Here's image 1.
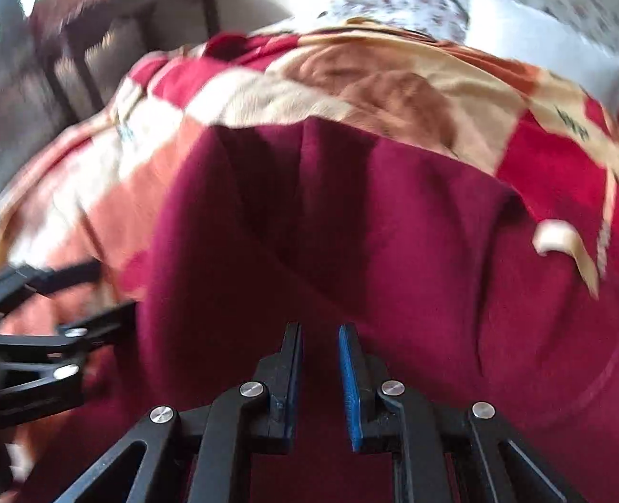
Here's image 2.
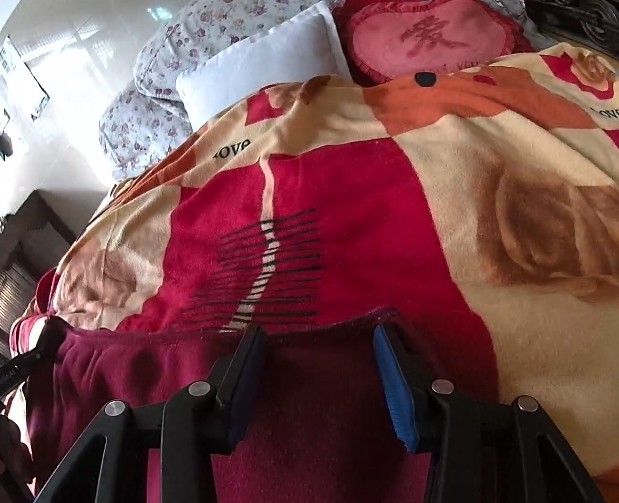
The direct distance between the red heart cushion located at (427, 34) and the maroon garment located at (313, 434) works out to 0.644 m.
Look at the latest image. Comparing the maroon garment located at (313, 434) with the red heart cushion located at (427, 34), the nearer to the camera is the maroon garment.
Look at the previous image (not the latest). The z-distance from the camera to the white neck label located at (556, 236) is 0.112 m.
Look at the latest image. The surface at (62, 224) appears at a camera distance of 1.353 m.
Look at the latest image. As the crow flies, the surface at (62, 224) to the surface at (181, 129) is 1.393 m.
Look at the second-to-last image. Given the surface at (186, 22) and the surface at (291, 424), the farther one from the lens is the surface at (186, 22).
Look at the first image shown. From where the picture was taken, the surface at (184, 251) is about 0.117 m away.
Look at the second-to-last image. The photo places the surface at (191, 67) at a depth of 0.271 m.
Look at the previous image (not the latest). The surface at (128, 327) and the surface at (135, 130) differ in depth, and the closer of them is the surface at (128, 327).
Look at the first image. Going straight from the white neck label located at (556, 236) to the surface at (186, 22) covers 2.047 m.
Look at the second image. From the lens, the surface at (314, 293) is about 0.182 m away.
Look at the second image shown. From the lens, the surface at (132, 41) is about 0.746 m away.
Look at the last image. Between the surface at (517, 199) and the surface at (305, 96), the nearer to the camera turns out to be the surface at (517, 199).
